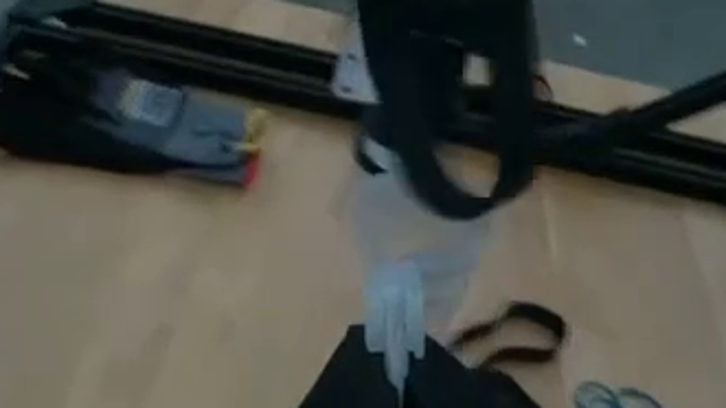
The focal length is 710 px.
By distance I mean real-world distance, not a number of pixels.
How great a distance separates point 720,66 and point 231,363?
2.53 metres

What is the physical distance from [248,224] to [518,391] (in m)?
0.22

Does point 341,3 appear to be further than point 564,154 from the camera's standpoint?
Yes

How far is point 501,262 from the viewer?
543 millimetres

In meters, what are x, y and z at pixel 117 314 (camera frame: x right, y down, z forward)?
(-0.156, 0.070, 0.438)

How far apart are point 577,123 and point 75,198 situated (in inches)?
16.69

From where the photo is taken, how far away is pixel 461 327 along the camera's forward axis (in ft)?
1.60

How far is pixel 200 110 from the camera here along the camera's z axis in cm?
57.0

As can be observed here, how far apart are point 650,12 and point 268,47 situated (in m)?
2.45

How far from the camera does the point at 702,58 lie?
2.54m

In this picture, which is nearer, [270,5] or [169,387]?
[169,387]

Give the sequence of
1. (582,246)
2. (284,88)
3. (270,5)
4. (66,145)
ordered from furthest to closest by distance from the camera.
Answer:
(270,5), (284,88), (582,246), (66,145)

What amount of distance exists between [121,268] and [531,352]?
280 millimetres

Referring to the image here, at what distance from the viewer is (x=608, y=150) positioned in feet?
2.08

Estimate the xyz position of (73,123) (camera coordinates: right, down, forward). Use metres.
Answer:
(-0.221, -0.061, 0.530)

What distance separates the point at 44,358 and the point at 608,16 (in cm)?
259.9

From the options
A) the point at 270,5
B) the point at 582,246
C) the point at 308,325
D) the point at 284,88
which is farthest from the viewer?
the point at 270,5

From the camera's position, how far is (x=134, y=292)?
454 millimetres

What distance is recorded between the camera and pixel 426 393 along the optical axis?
8.0 cm

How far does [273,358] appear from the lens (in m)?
0.44

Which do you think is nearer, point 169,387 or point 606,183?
point 169,387

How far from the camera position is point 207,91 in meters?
0.62

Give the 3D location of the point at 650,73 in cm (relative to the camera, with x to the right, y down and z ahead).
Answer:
(93.6, -42.5, 238.4)
